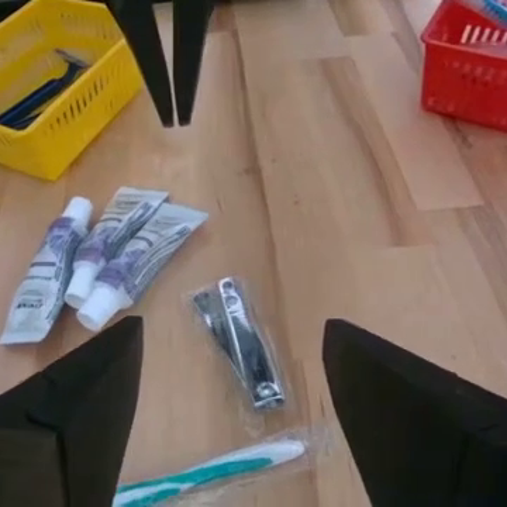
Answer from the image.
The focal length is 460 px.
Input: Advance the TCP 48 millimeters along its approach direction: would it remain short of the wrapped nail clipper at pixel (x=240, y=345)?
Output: yep
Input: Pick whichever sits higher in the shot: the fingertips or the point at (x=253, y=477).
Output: the fingertips
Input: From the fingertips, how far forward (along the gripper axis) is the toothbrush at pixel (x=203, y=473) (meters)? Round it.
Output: 0.06 meters
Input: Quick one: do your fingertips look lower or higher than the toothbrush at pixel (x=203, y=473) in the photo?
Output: higher
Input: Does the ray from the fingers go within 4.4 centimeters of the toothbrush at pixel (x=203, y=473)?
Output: nope
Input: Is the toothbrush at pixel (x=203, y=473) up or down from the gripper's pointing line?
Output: down
